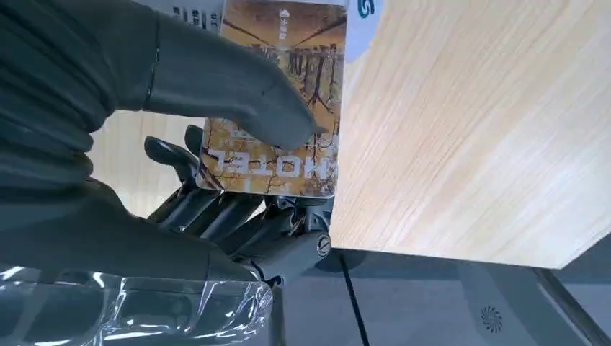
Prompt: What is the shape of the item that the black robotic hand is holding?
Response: Rectangular with rounded corners

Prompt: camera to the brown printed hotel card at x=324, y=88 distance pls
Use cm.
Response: 12.3 cm

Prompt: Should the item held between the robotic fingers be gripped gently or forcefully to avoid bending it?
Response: Gently

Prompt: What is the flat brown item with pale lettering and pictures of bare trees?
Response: A printed card

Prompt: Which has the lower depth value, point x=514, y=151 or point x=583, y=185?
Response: point x=514, y=151

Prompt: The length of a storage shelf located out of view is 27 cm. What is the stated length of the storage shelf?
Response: 27 cm

